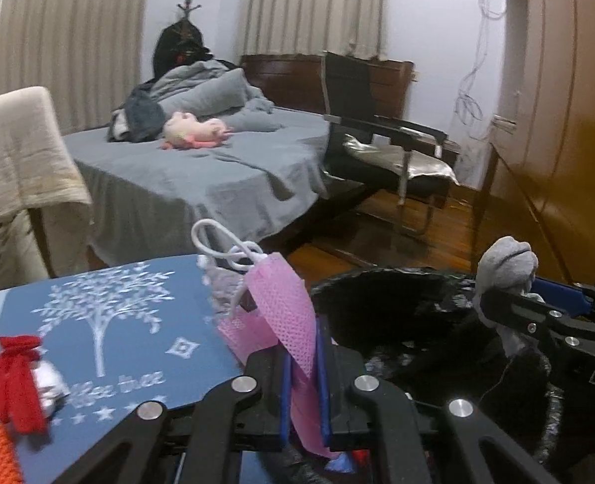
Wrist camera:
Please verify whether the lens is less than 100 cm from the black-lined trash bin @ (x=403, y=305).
Yes
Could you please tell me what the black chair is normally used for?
Sitting on.
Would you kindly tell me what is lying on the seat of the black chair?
A shiny, silvery cushion-like item is lying on the seat of the black chair.
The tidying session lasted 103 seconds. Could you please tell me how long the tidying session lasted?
The tidying session lasted 103 seconds.
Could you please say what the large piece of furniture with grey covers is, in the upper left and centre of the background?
It is a bed.
